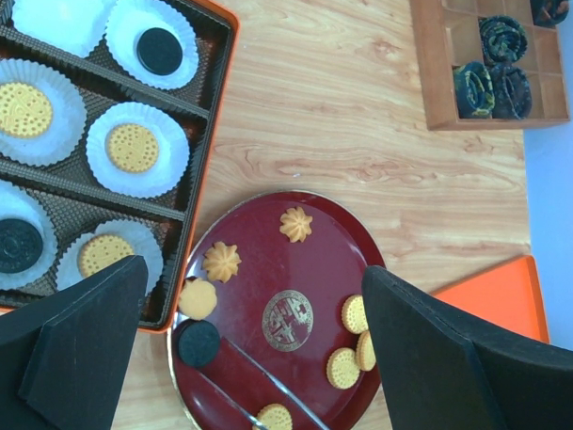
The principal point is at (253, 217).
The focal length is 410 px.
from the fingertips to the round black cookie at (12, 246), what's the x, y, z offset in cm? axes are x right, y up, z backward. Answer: -19.9, -0.5, -18.5
